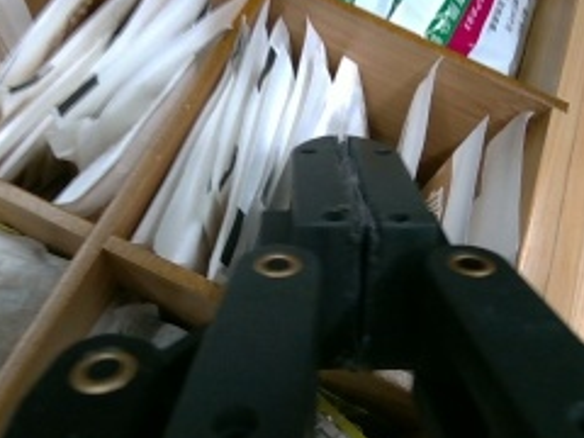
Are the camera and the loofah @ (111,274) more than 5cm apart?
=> I can't answer that: there isn't a loofah in the photo.
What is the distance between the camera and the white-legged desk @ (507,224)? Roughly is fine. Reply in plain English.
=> I can't answer that: there isn't a white-legged desk in the photo.
